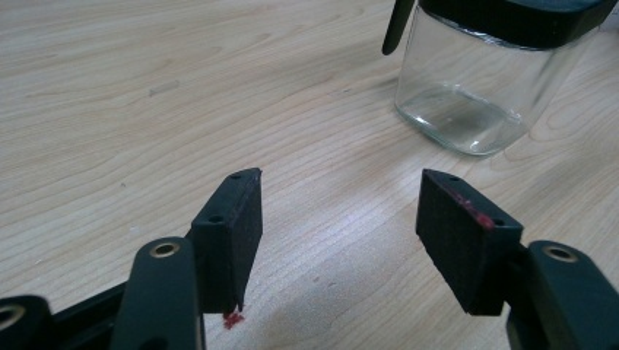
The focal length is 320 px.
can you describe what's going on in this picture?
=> two black gripper fingers are held open over a light wood-grain surface. a clear container with a black top sits near the upper right, and there are some small red marks on the gripper.
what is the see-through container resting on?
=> it's resting on the light wood-grain surface.
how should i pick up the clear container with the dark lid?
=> grip it gently around its sides and keep it upright, since it looks like it could be glass.
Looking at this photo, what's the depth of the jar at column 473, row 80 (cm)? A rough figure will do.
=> 16 cm
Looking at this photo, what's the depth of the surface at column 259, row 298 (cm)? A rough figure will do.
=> 12 cm
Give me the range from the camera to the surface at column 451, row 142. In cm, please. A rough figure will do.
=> 18 cm
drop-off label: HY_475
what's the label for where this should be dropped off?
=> HY_475
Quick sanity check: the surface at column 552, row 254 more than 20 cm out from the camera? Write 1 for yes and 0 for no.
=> 0
